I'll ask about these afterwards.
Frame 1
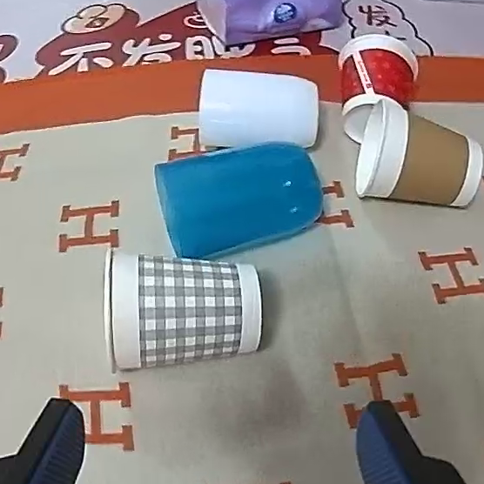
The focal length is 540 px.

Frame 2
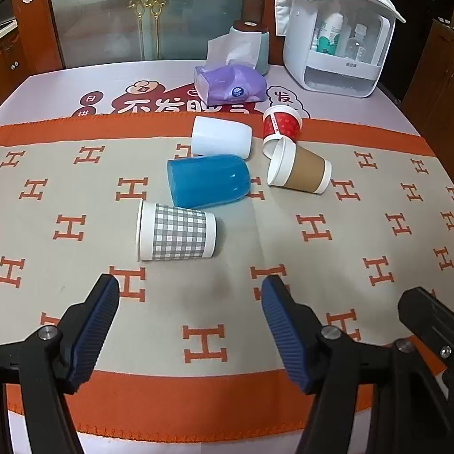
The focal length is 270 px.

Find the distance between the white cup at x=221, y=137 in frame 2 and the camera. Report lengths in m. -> 0.414
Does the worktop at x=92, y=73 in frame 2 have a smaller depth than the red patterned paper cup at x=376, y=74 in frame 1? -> No.
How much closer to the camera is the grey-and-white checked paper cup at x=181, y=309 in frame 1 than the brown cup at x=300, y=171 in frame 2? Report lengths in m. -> 0.076
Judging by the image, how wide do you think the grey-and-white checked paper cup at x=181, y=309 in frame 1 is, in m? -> 0.061
